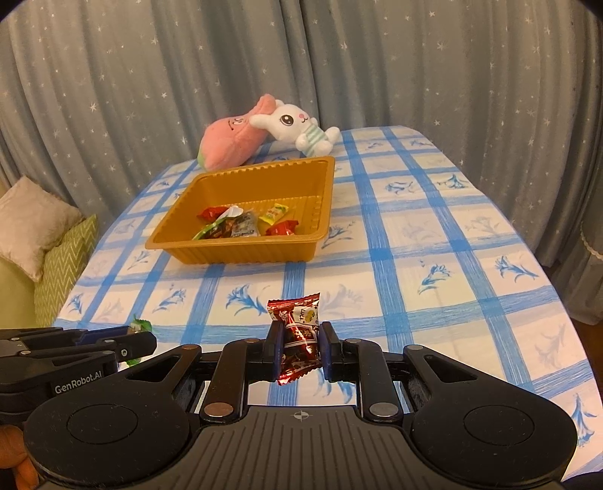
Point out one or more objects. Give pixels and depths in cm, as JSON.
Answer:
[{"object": "red-wrapped candy", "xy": [298, 336], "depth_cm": 13.6}]

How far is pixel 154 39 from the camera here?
567 millimetres

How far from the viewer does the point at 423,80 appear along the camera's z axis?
2.219 ft

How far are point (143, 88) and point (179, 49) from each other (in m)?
0.177

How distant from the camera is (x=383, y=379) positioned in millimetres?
70

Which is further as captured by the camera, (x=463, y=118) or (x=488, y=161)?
(x=488, y=161)

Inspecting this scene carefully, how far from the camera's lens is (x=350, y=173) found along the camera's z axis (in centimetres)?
54.0

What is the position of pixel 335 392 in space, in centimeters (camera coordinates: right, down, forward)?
(3.2, 12.1, 23.8)

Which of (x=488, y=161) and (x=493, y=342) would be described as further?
(x=488, y=161)

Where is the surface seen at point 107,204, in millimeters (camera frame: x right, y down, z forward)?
(-857, -251, 1022)

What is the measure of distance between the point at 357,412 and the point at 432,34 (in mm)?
930

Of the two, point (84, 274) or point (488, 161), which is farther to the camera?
point (488, 161)

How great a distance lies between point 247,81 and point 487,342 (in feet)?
3.017

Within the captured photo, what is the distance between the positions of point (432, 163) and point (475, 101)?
45.5 centimetres

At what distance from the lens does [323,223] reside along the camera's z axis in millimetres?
328

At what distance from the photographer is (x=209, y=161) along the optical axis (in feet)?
1.864

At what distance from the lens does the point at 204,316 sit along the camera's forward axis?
336 mm

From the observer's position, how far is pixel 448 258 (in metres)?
0.329
